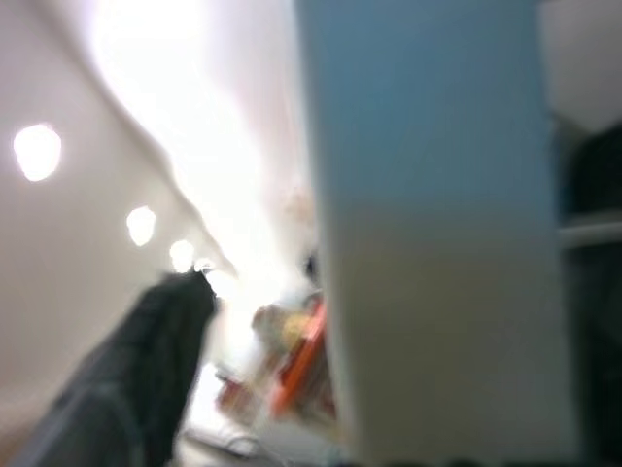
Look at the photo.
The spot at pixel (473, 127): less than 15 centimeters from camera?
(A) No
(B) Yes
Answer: B
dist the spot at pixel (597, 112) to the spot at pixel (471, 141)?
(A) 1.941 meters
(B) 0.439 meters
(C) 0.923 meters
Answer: C
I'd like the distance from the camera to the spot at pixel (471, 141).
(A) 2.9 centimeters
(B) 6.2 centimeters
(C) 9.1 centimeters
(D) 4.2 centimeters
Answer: B
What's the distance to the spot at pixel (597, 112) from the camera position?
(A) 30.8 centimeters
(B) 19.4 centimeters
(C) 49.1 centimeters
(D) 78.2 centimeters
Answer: D
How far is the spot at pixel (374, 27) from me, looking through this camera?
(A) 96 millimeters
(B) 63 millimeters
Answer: B
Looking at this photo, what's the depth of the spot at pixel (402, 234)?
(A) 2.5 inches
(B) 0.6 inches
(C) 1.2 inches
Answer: A
